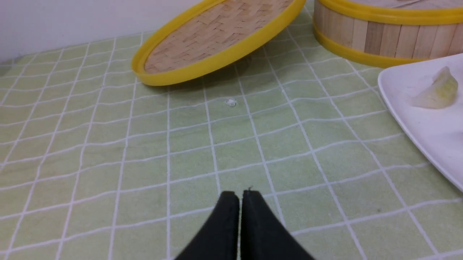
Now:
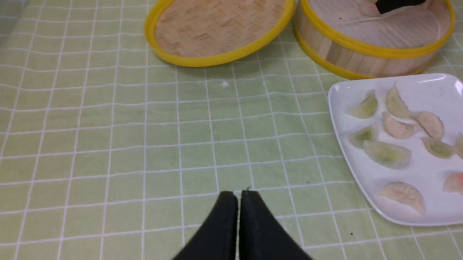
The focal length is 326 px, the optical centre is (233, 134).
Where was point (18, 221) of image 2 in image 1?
out of view
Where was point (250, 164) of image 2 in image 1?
[276, 194]
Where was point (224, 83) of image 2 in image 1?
[230, 100]
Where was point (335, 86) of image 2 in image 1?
[385, 73]
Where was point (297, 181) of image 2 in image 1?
[359, 211]
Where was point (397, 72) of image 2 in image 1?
out of view
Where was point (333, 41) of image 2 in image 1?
[369, 20]
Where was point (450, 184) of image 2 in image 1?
out of view
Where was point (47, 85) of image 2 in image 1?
[11, 137]
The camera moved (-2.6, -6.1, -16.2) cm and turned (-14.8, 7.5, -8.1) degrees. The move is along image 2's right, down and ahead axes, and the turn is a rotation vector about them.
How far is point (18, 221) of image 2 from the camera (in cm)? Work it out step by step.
Match in image 1: out of view, so can't triangulate
Depth ~ 39.8 cm
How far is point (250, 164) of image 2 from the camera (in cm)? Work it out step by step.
Match in image 1: (276, 194)
Lens distortion: small
Without the rotation = (276, 194) rotated by (14.8, -7.5, 8.1) degrees = (230, 111)
Parallax in y = 111 - 164 = -53 px
Pixels from centre = 111 - 134 = -23 px
Depth = (focal length * move down - pixels from centre * move ahead) / parallax = (326 * (-6.1) - (-23) * (-16.2)) / (-53) = (-1988.6 - 372.6) / (-53) = -2361.2 / (-53) = 44.6 cm
